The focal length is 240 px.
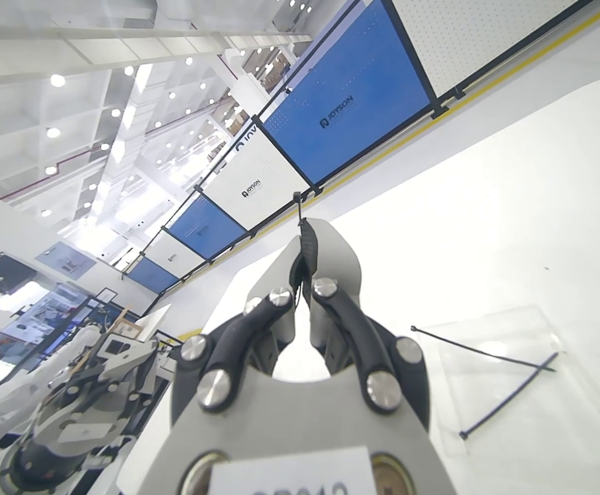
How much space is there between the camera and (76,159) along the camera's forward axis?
4707mm

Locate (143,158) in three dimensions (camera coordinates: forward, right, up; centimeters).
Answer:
(542.0, -383.4, 222.6)

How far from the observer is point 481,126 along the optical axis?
1.335 m

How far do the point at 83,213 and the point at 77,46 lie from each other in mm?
3922

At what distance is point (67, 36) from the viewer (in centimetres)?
288.7

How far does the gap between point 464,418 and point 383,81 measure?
2.337 metres

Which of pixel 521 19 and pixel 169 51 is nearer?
pixel 521 19

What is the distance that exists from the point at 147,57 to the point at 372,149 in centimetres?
402.8

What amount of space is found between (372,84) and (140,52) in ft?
12.893

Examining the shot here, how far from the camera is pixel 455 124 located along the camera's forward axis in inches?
60.57

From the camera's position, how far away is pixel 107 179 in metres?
5.295

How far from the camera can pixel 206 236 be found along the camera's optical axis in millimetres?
3818

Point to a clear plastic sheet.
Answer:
[507, 329]

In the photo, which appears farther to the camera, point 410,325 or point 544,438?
point 410,325

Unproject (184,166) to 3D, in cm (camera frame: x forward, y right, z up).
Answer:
(582.5, -304.2, 217.8)

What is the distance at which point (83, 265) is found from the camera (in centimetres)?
447.7

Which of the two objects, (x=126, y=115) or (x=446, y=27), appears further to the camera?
(x=126, y=115)

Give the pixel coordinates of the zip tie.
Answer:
(300, 210)

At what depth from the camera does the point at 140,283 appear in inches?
199.41
